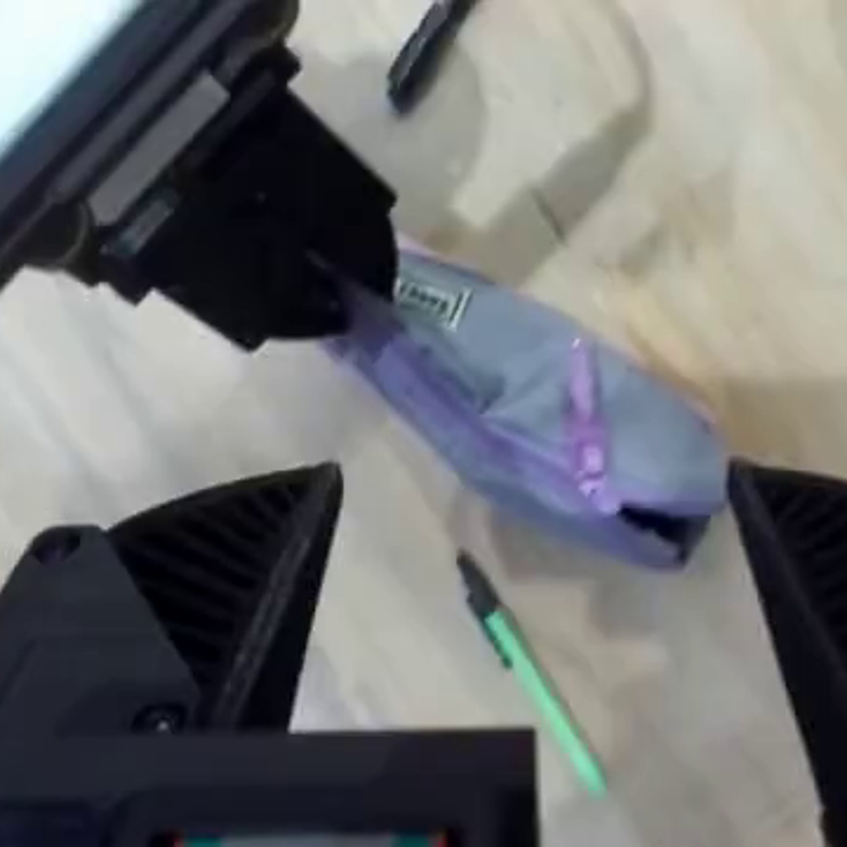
Please report the distance between the lens and the green pen. In mm, please. Answer: 447 mm
how long is the bag
In mm, please. Answer: 190 mm
